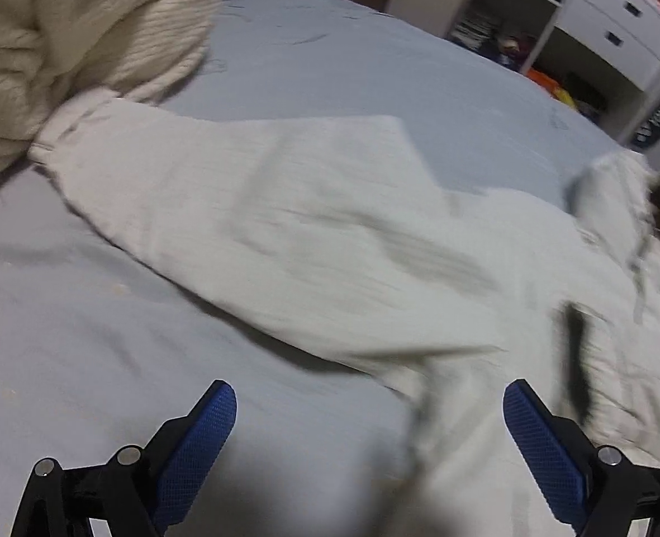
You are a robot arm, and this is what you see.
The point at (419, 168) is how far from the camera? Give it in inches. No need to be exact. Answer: 9
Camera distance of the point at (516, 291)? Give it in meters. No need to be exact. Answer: 0.23
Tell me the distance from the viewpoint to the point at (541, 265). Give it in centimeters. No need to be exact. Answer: 26
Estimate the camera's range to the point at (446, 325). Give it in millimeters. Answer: 189
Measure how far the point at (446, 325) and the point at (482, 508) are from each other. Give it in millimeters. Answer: 106
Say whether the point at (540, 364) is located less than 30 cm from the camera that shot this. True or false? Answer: True
